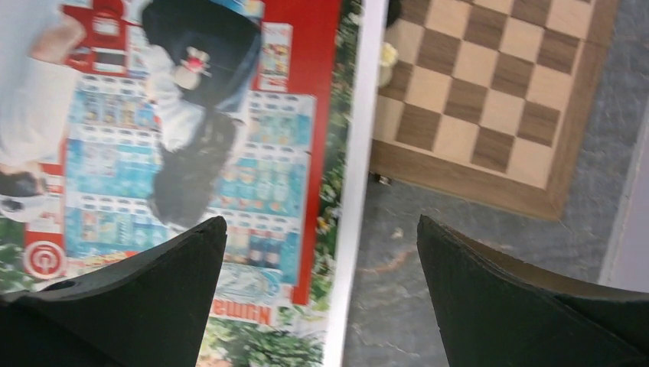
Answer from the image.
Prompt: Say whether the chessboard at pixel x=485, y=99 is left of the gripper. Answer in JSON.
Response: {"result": false}

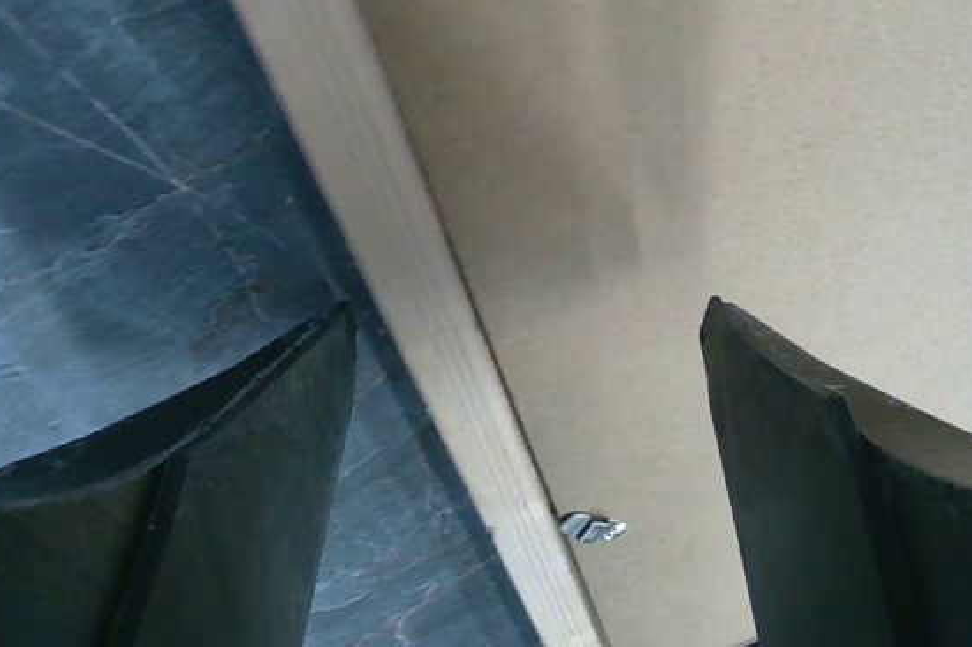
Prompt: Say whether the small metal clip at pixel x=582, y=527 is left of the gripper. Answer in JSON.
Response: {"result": false}

